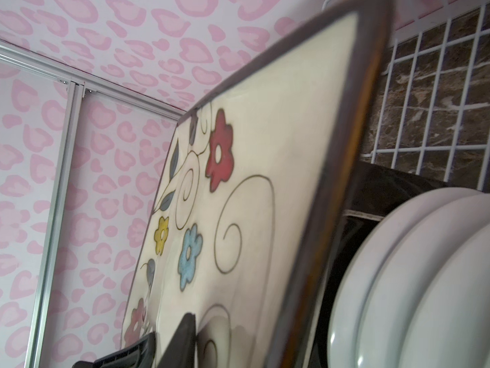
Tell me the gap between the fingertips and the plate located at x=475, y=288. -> About 131 millimetres.
